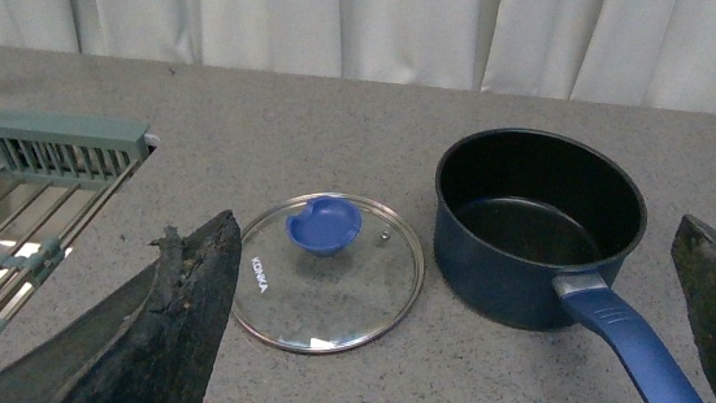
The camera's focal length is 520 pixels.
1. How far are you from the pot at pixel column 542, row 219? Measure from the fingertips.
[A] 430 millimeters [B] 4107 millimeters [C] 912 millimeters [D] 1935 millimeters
[A]
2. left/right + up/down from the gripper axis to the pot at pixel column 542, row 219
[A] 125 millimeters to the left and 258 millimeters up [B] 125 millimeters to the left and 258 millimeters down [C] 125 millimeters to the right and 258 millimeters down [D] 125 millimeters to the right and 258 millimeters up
[C]
